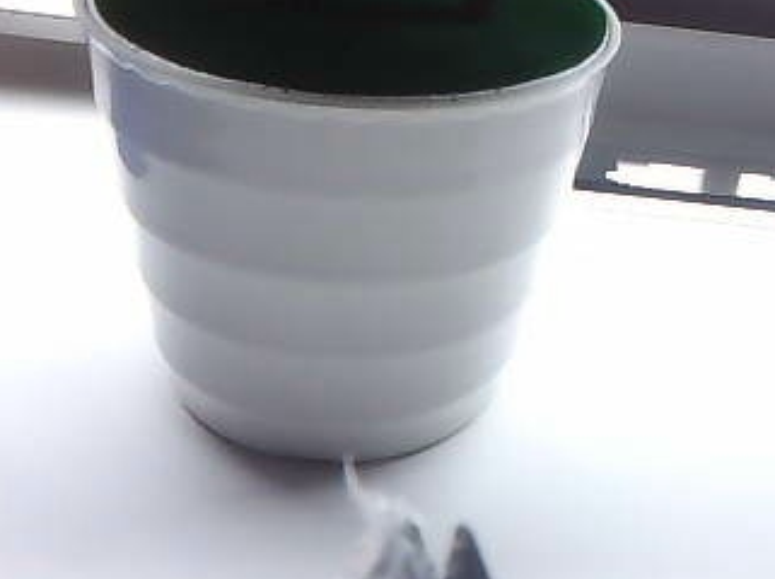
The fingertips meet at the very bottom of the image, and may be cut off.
Operator: Forward distance along the gripper's axis, fingertips to the white ribbed pot at (341, 242)?
Robot: I'd say 17.4 centimeters.
Operator: How far should you strafe to line up with the white ribbed pot at (341, 242)?
Robot: For the white ribbed pot at (341, 242): 4.4 centimeters left.
